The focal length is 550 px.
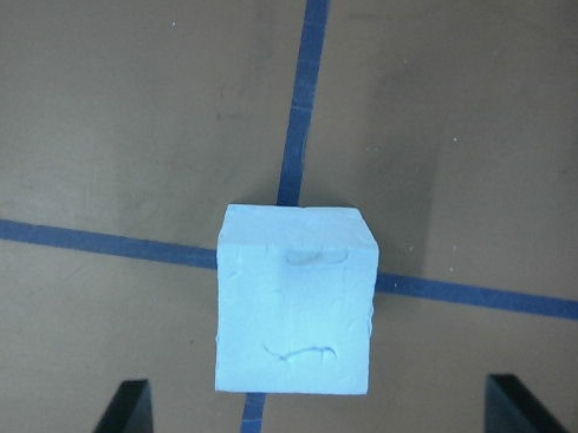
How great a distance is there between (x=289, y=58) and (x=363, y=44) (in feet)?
0.108

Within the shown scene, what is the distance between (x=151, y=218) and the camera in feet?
0.840

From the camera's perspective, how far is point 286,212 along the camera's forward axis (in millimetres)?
240

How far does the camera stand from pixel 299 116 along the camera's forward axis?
0.244m

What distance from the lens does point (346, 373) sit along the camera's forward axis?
213mm

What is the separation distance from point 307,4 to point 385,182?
86 millimetres

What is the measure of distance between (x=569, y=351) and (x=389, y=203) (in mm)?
119

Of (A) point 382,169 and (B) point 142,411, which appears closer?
(B) point 142,411

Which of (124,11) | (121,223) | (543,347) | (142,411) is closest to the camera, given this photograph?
(142,411)

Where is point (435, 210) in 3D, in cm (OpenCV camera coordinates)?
(6.8, -0.3, 25.7)

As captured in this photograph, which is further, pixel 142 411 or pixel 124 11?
pixel 124 11

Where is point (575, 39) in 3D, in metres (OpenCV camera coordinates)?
(0.124, -0.077, 0.237)

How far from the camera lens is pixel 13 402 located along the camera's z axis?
281mm

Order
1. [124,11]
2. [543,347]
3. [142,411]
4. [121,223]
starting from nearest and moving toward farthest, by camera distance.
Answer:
[142,411], [124,11], [121,223], [543,347]

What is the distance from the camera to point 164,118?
0.799 feet

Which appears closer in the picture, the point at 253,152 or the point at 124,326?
the point at 253,152

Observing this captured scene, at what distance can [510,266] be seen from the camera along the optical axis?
26.5 centimetres

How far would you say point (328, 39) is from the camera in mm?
236

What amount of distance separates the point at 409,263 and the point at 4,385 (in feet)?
0.694

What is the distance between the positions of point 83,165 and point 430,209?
0.529 ft

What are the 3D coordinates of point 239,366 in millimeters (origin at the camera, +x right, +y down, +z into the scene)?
(-19, 57, 211)

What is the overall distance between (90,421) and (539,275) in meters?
0.235

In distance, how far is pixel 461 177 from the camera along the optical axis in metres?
0.253
